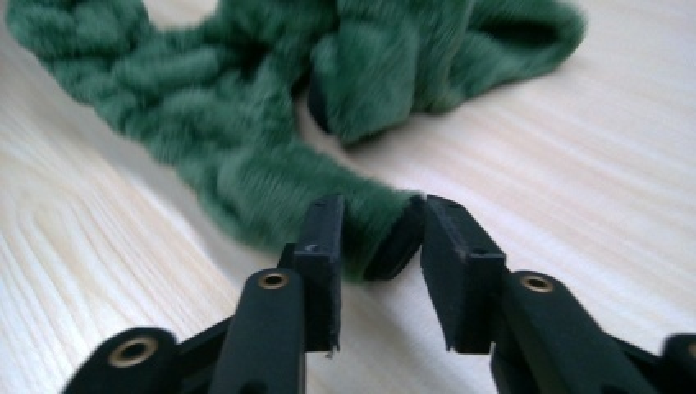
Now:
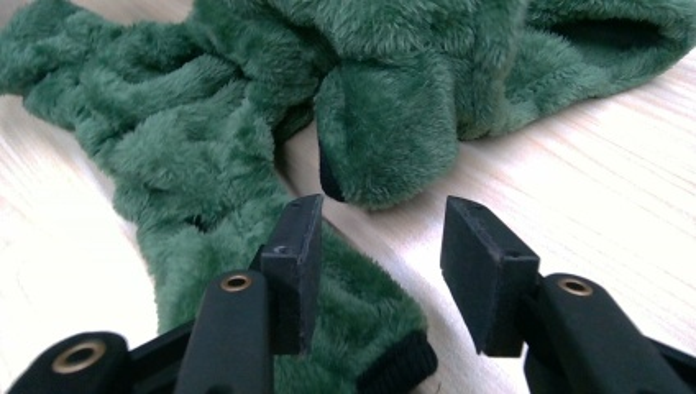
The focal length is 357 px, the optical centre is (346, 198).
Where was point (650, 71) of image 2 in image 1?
[553, 60]
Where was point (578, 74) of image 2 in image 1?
[498, 62]
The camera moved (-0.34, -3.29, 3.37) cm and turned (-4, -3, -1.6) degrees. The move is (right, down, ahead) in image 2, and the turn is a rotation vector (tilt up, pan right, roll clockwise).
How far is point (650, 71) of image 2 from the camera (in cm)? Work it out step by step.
In image 1: (553, 60)
Lens distortion: small
Without the rotation = (553, 60) rotated by (4, 3, 1.6) degrees = (590, 32)
Disparity in x = 590 - 650 = -60 px
Pixels from centre = 590 - 346 = 244 px
Depth = (focal length * move right - pixels from centre * move ahead) / disparity = (357 * (-0.34) - 244 * 3.37) / (-60) = (-121.38 - 822.28) / (-60) = -943.66 / (-60) = 15.7 cm
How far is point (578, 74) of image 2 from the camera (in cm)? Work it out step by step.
In image 1: (498, 62)
Lens distortion: small
Without the rotation = (498, 62) rotated by (4, 3, 1.6) degrees = (530, 34)
Disparity in x = 530 - 578 = -48 px
Pixels from centre = 530 - 346 = 184 px
Depth = (focal length * move right - pixels from centre * move ahead) / disparity = (357 * (-0.34) - 184 * 3.37) / (-48) = (-121.38 - 620.08) / (-48) = -741.46 / (-48) = 15.4 cm
